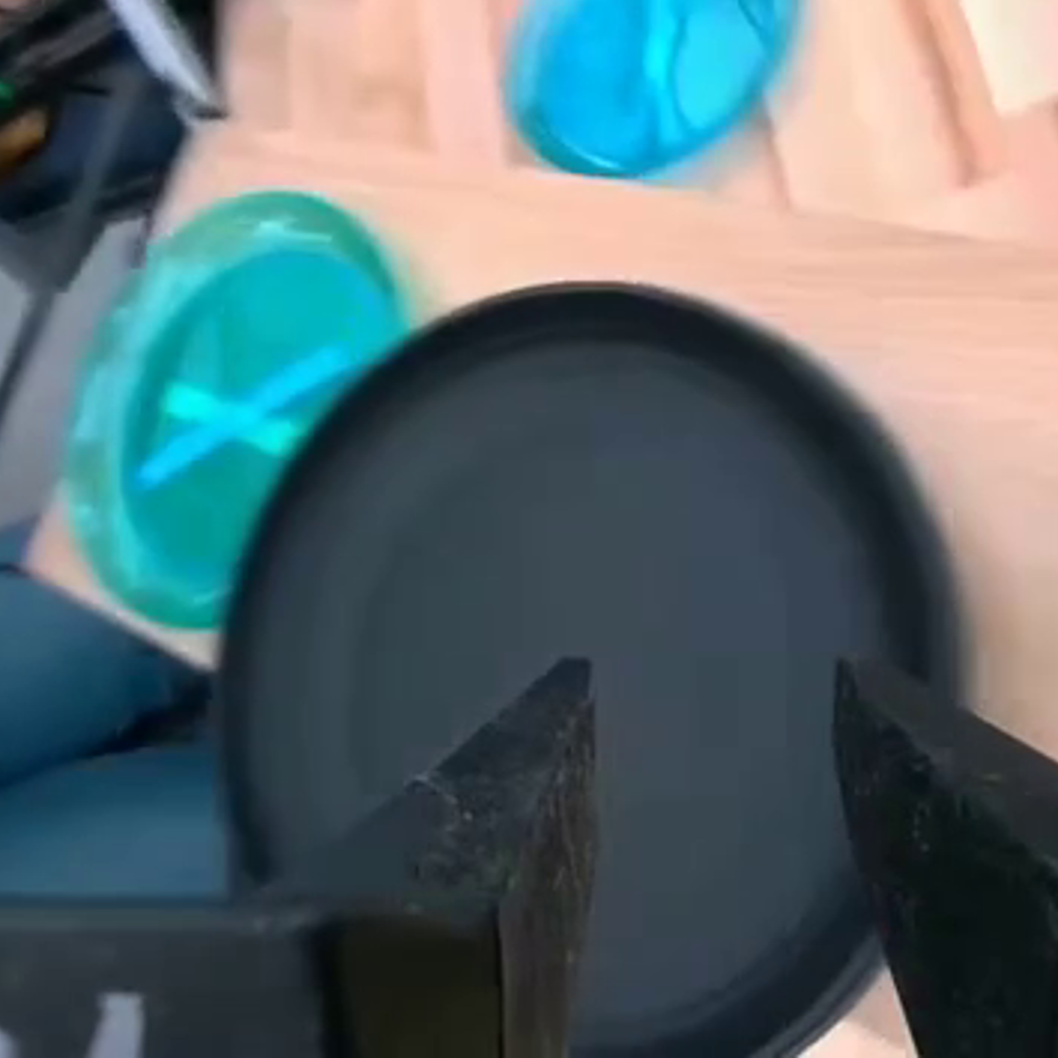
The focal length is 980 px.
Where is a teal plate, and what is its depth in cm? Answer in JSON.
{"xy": [255, 321], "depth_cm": 34.6}
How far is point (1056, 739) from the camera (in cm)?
22.0
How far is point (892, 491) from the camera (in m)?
0.22
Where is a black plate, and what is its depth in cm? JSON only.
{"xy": [599, 488], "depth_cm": 26.6}
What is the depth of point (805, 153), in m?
0.44
